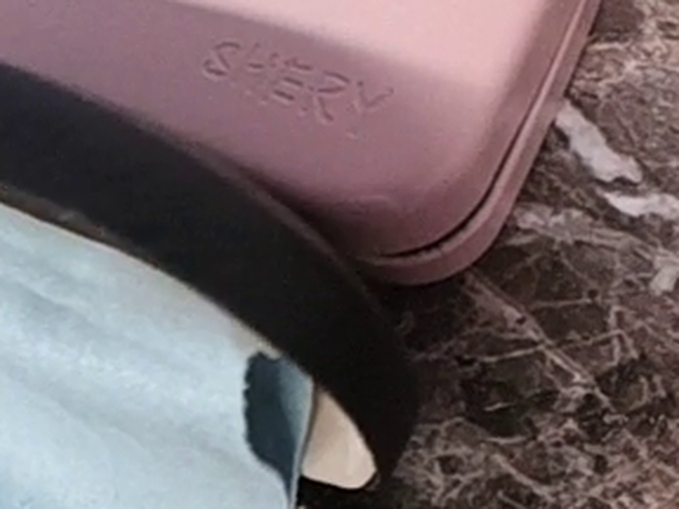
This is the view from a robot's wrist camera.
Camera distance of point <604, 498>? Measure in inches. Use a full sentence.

Relative to the camera, point <604, 498> sits at a depth of 4.1 inches.

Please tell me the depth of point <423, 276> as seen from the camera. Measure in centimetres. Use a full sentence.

Point <423, 276> appears at a camera distance of 11.2 centimetres.

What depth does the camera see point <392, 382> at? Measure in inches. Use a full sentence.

The camera is separated from point <392, 382> by 3.2 inches.

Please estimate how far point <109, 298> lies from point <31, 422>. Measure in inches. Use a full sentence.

From point <109, 298> to point <31, 422> it is 1.1 inches.

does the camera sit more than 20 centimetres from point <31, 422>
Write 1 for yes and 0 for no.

0

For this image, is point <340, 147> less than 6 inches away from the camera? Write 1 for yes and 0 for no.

1

